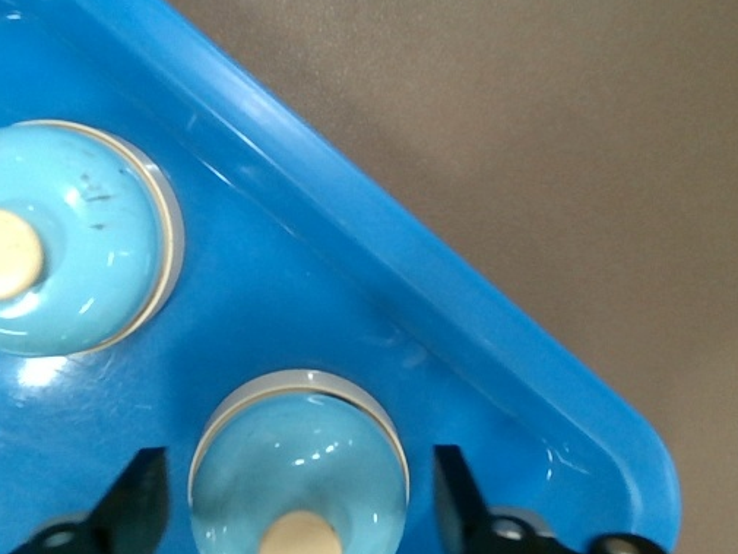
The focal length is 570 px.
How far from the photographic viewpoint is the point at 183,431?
0.561ft

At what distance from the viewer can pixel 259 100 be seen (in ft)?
0.43

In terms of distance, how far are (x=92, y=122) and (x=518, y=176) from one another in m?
0.13

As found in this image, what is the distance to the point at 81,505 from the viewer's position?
0.559 feet

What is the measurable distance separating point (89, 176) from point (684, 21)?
17.6 cm

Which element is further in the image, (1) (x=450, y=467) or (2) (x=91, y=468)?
(2) (x=91, y=468)

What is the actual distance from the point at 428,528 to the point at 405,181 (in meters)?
0.11

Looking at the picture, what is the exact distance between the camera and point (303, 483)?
13.7 cm

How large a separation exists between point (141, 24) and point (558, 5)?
0.12 metres

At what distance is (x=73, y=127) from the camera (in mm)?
141

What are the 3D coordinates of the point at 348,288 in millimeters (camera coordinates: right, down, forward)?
(-6, 3, 170)

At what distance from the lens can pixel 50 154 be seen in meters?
0.12

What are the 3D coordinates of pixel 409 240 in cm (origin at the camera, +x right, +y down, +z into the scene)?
(1.0, -0.9, 14.0)

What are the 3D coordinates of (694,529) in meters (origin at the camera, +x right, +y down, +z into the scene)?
(0.110, 0.086, 0.200)

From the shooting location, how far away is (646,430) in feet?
0.51

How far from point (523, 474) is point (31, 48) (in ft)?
0.64

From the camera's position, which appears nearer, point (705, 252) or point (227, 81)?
point (227, 81)

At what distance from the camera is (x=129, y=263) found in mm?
127

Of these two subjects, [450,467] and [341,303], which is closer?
[450,467]

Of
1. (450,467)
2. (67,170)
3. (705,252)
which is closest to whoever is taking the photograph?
(67,170)

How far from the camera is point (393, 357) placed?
0.17 metres

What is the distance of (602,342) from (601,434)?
0.133ft

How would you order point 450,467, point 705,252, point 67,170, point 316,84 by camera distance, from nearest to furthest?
point 67,170, point 450,467, point 316,84, point 705,252
